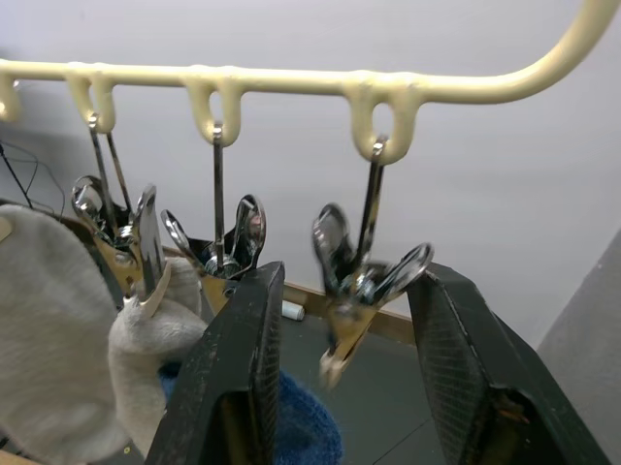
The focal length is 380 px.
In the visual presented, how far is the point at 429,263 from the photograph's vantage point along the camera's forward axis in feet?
0.29

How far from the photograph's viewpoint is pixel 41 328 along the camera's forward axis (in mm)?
153

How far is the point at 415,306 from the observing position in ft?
0.31

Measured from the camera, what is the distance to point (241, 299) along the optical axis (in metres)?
0.08

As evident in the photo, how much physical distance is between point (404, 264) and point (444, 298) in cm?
1.7

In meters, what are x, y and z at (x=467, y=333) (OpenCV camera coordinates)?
(0.028, 0.019, 0.068)

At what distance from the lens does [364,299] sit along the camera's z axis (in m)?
0.10

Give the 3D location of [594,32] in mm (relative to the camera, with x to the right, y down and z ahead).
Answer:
(64, -45, 85)

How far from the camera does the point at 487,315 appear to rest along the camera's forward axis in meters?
0.07

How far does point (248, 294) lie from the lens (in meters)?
0.08

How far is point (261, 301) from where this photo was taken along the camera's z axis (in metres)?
0.08

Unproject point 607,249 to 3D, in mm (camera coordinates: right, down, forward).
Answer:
(574, 40, 728)

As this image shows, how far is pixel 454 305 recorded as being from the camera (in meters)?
0.07
